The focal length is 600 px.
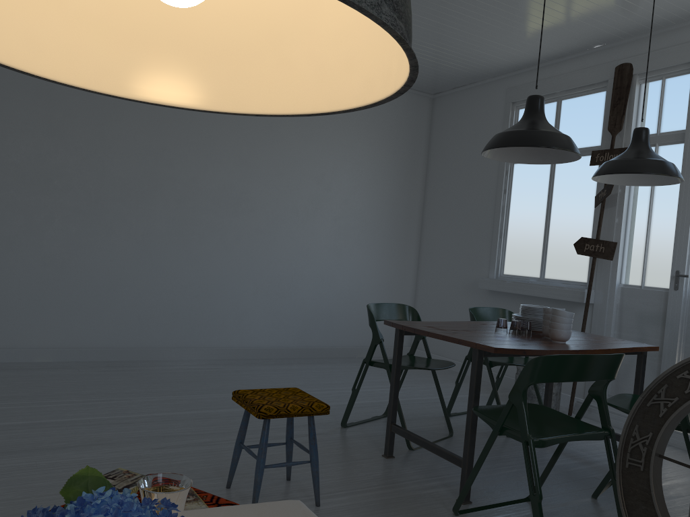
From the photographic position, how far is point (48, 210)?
19.7 ft

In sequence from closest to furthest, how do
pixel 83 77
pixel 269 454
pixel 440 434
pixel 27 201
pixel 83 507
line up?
1. pixel 83 507
2. pixel 83 77
3. pixel 269 454
4. pixel 440 434
5. pixel 27 201

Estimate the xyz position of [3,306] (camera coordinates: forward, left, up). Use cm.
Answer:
(587, 336, -37)

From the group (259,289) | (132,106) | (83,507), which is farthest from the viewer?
(259,289)

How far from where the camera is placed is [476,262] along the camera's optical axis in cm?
739

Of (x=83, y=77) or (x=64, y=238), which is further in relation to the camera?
(x=64, y=238)

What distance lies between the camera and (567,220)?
6.33 meters

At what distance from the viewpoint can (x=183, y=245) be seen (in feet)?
22.0

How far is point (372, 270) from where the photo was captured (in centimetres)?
803

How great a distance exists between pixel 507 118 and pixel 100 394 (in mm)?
5304

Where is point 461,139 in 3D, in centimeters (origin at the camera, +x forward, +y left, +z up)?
(778, -151, 169)

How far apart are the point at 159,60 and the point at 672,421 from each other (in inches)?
106

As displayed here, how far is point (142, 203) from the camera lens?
646 cm

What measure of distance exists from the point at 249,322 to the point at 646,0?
5.15 metres

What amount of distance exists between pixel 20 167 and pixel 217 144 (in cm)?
203

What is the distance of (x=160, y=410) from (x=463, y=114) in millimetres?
5301

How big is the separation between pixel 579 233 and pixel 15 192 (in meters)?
5.68

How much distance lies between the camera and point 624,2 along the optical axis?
5.01m

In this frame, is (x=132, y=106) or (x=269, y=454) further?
(x=132, y=106)

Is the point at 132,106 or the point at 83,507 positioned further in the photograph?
the point at 132,106

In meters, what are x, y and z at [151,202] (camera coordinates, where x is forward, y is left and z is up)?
(6.51, 2.10, 0.72)

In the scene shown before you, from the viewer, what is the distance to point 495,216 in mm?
7140

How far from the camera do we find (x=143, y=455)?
3.72m
